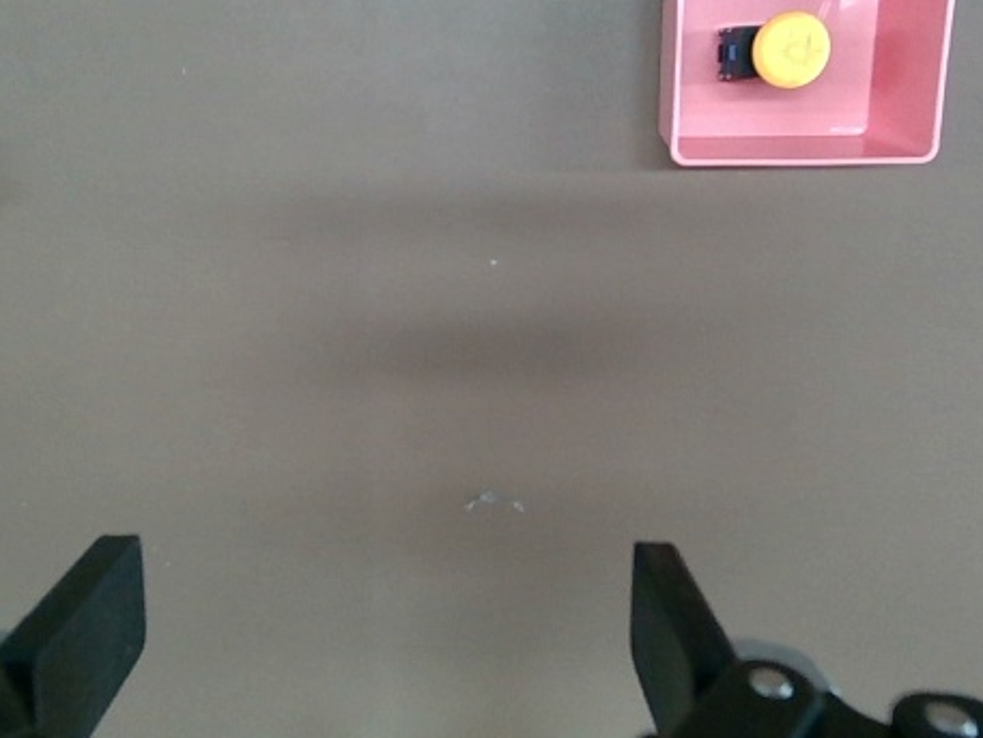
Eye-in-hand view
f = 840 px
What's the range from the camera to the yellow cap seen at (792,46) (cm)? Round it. 43 centimetres
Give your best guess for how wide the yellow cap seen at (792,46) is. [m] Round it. 0.04 metres
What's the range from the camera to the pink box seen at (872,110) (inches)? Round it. 20 inches
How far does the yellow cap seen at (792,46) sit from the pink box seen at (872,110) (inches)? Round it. 5 inches
